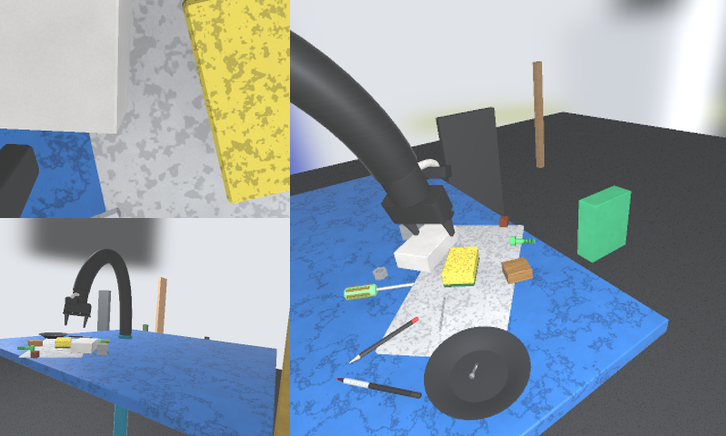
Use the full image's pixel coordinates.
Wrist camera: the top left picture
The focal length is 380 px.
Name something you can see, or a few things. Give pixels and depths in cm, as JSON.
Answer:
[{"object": "sponge", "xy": [271, 79], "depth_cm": 15.7}]

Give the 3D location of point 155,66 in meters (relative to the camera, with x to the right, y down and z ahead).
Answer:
(0.006, -0.021, 0.192)

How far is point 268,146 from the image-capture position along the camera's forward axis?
6.52 inches

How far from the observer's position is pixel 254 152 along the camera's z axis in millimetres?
167

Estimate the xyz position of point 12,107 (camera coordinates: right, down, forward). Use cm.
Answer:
(-5.1, -0.1, 16.2)

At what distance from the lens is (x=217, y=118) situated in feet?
0.54

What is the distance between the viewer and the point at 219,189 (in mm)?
210

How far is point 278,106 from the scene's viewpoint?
0.524 ft

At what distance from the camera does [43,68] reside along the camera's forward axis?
156 millimetres

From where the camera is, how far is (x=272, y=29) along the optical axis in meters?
0.15

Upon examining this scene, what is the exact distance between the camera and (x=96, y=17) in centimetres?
14.8
